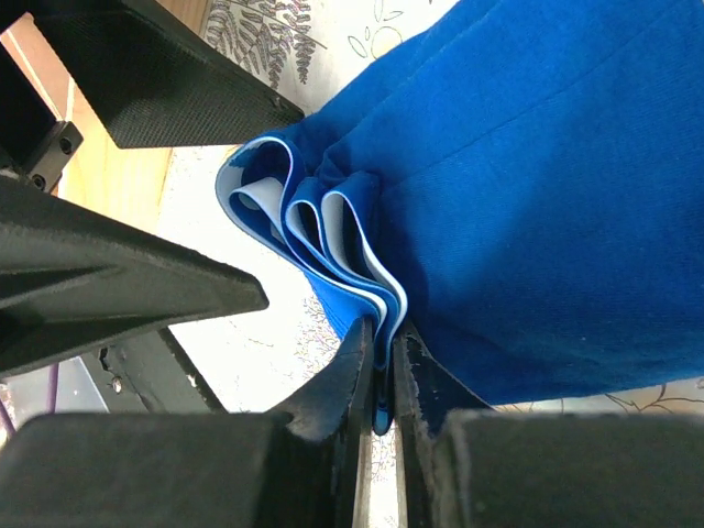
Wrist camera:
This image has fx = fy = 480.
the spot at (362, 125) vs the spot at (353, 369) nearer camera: The spot at (353, 369)
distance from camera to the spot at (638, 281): 10 centimeters
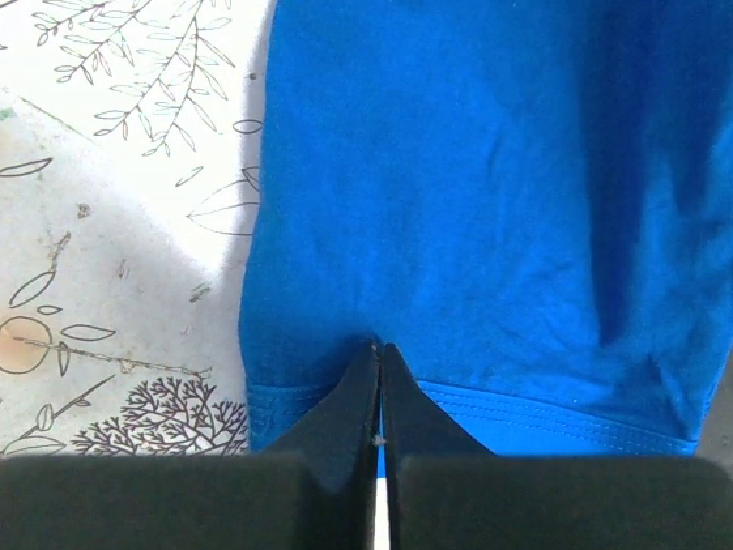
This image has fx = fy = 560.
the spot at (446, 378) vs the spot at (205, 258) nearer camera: The spot at (205, 258)
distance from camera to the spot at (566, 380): 18 centimeters
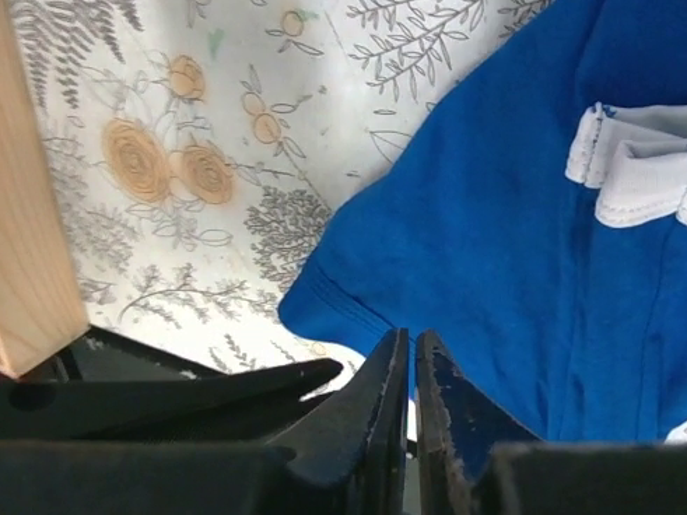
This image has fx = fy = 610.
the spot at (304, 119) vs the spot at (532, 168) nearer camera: The spot at (532, 168)
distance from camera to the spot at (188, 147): 26 centimeters
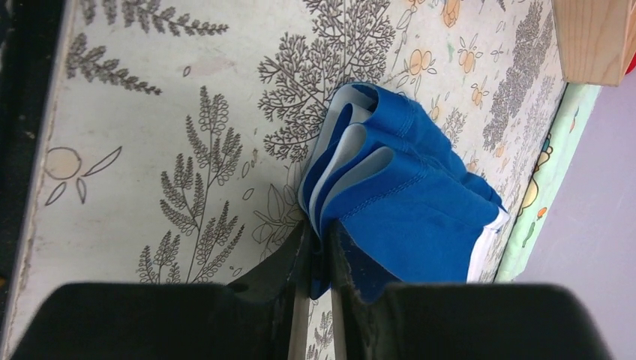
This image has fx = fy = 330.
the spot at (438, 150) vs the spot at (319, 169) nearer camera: The spot at (319, 169)
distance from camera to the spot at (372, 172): 13 centimeters
